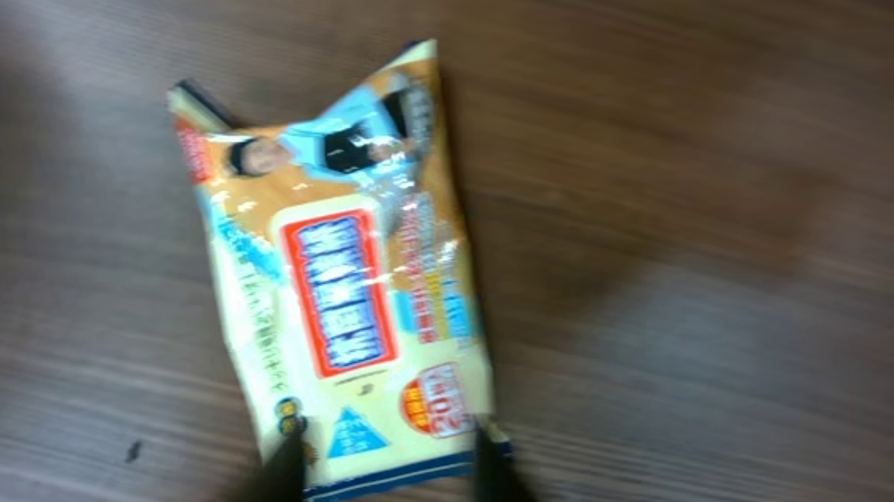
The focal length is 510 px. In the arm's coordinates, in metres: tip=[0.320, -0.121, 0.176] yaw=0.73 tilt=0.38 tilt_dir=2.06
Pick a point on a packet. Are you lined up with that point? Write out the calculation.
Packet: at (327, 194)
Going straight down, the gripper lands at: (355, 301)
Gap right in the image ≈ -0.013 m
Gap up in the image ≈ 0.051 m
Image right, in the arm's axes = (cos(yaw), sin(yaw)) = (cos(0.73), sin(0.73)) = (0.745, 0.667)
Image up, in the arm's axes = (-sin(yaw), cos(yaw)) = (-0.667, 0.745)
Move = gap right · image right + gap up · image up = -0.013 · (0.745, 0.667) + 0.051 · (-0.667, 0.745) = (-0.044, 0.029) m
Goal = tip + move = (0.320, -0.121) + (-0.044, 0.029) = (0.276, -0.092) m
Length of the move = √((-0.044)² + 0.029²) = 0.053 m
Lined up (within 0.02 m)? 0.053 ≥ 0.02, so no
